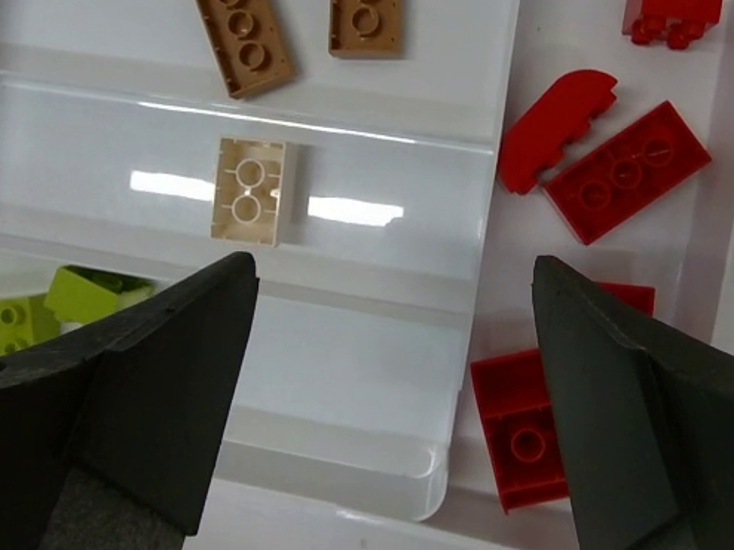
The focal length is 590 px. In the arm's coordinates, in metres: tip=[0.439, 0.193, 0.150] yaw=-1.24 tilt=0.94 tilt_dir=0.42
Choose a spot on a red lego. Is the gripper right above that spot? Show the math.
Red lego: pixel (673, 8)
Going straight down, the gripper lands at: (435, 251)
Error right in the image: about 0.101 m
Error up in the image: about 0.100 m
Image right, in the arm's axes = (cos(yaw), sin(yaw)) = (cos(-1.24), sin(-1.24)) = (0.325, -0.946)
Image up, in the arm's axes = (-sin(yaw), cos(yaw)) = (0.946, 0.325)
Move = error right * image right + error up * image up = 0.101 * (0.325, -0.946) + 0.100 * (0.946, 0.325) = (0.127, -0.063) m
Goal = tip + move = (0.439, 0.193) + (0.127, -0.063) = (0.566, 0.130) m
Distance to move = sqrt(0.127^2 + (-0.063)^2) = 0.142 m
Lined up (within 0.02 m)? 0.142 >= 0.02, so no
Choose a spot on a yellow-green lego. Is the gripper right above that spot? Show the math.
Yellow-green lego: pixel (85, 295)
Going straight down, the gripper lands at: (435, 251)
Error right in the image: about -0.152 m
Error up in the image: about -0.020 m
Image right, in the arm's axes = (cos(yaw), sin(yaw)) = (cos(-1.24), sin(-1.24)) = (0.325, -0.946)
Image up, in the arm's axes = (-sin(yaw), cos(yaw)) = (0.946, 0.325)
Move = error right * image right + error up * image up = -0.152 * (0.325, -0.946) + (-0.020) * (0.946, 0.325) = (-0.068, 0.137) m
Goal = tip + move = (0.439, 0.193) + (-0.068, 0.137) = (0.371, 0.330) m
Distance to move = sqrt((-0.068)^2 + 0.137^2) = 0.153 m
Lined up (within 0.02 m)? 0.153 >= 0.02, so no
